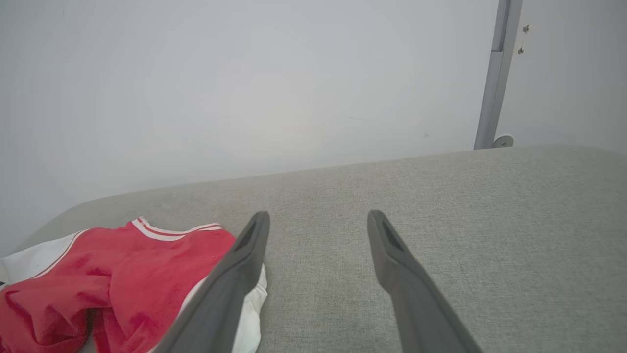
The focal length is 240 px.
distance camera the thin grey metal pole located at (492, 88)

0.502 meters.

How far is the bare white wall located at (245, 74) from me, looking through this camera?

0.490 meters.

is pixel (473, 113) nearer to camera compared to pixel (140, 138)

Yes.

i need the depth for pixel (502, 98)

0.514 meters.

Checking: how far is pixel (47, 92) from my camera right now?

0.540 meters.

